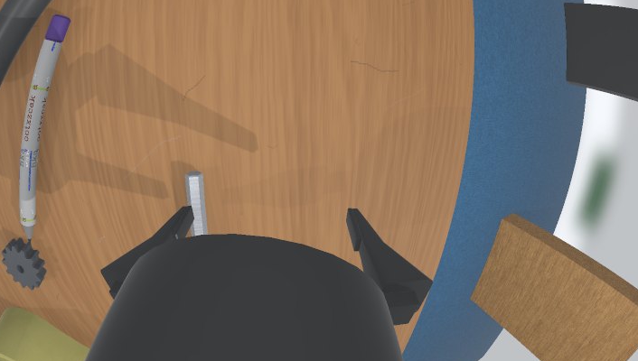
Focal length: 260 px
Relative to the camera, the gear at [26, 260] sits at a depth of 2.9 inches.
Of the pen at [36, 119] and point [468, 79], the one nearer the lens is the pen at [36, 119].
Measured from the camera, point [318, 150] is 5.2 inches away.
